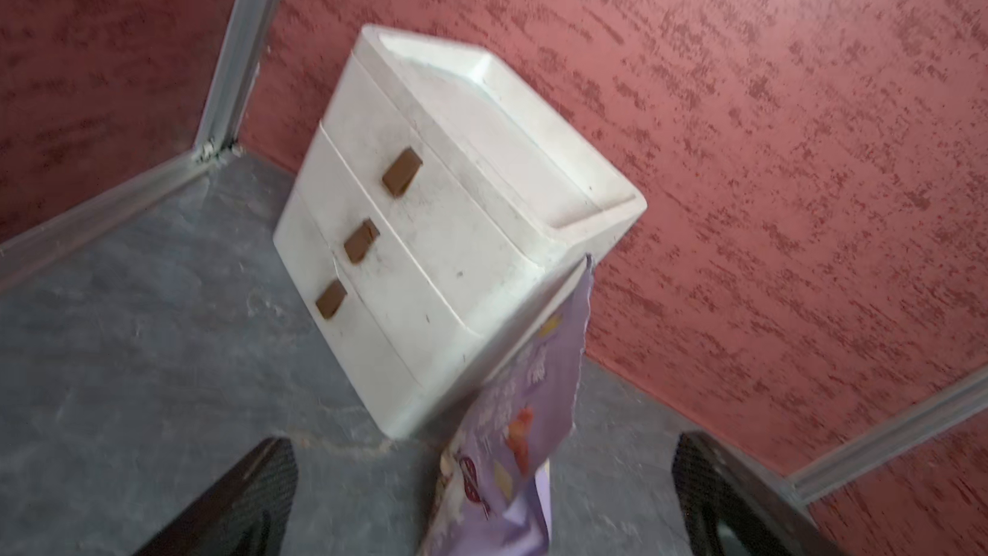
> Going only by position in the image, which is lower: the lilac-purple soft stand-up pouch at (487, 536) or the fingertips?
The lilac-purple soft stand-up pouch at (487, 536) is lower in the image.
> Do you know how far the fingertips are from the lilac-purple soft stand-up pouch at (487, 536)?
Around 24.1 cm to the lilac-purple soft stand-up pouch at (487, 536).
